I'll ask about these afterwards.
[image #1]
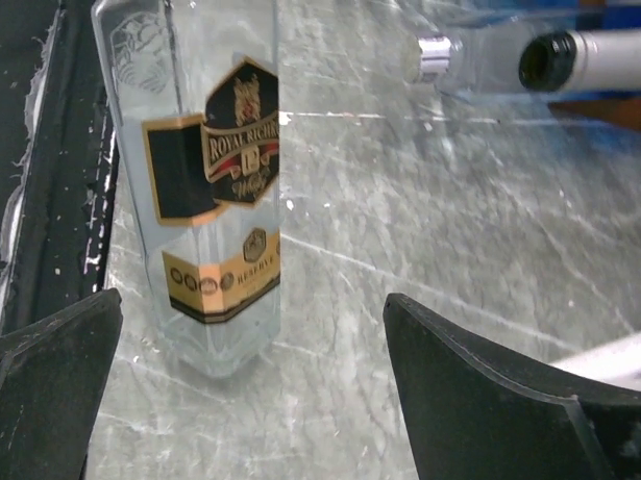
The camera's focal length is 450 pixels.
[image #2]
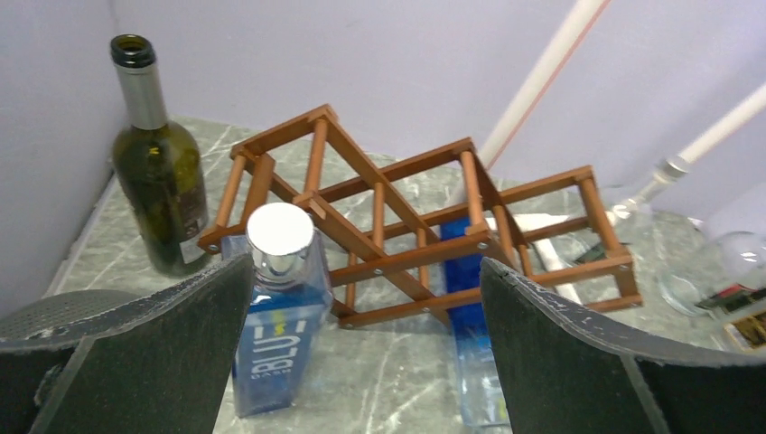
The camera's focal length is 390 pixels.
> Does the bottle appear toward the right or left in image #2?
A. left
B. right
A
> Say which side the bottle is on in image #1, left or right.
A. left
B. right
A
